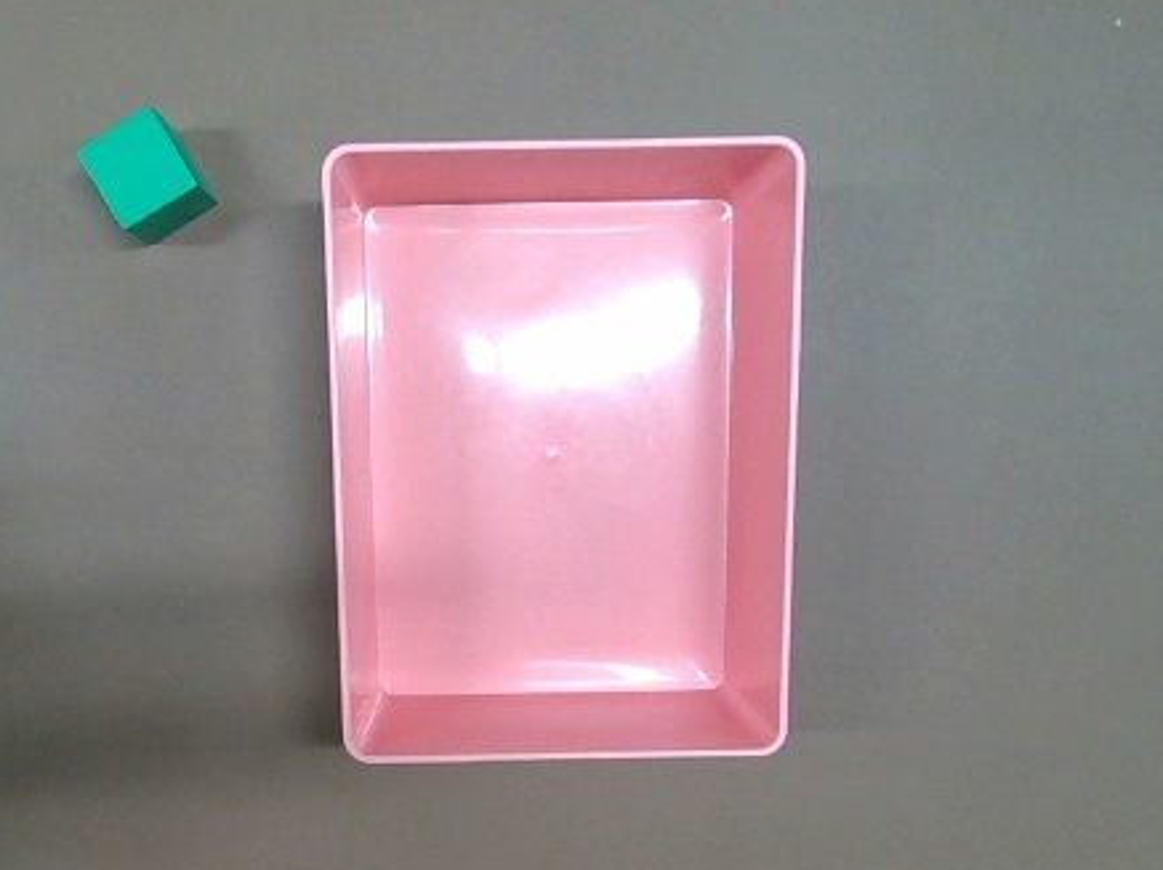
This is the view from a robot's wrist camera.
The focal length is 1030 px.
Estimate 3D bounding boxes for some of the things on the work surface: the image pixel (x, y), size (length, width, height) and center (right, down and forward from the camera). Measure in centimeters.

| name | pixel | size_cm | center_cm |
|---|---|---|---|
| green cube | [153, 187] | [5.4, 5.3, 4.8] | [-24.1, -14.4, 58.6] |
| pink plastic bin | [565, 373] | [32.7, 25.0, 7.8] | [-1.4, 1.5, 59.9] |

